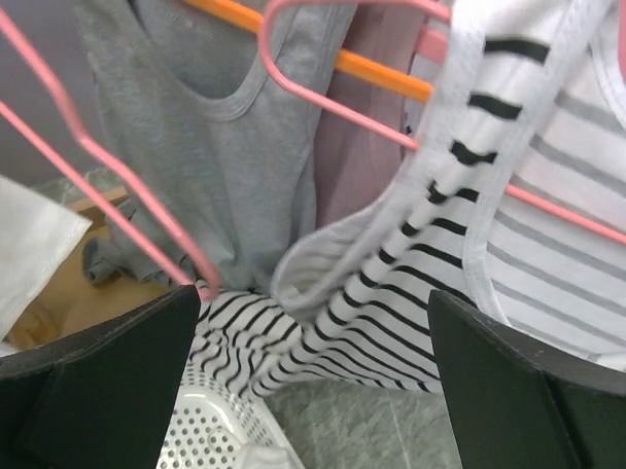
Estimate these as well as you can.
What's the straight-line gap from fingertip to the grey cloth at (196, 115)?
22 cm
Is the white cloth at (42, 231) still farther away than 12 cm along the line the tool tip is pointing? Answer yes or no.
no
How far do I need to slide sideways to line up with the white cloth at (42, 231)?
left by 14 cm
